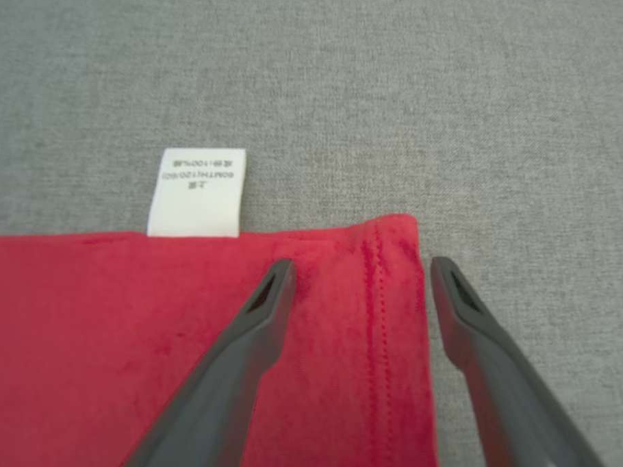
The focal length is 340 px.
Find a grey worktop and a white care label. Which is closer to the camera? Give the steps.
Grey worktop: at (595, 167), depth ≈ 13.4 cm
White care label: at (197, 193), depth ≈ 10.5 cm
Compare the depths: 10.5 < 13.4
Answer: white care label
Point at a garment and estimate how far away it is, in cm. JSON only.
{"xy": [48, 338], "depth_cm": 9.3}
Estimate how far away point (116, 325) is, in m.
0.096
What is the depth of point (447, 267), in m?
0.098
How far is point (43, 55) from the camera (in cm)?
12.1
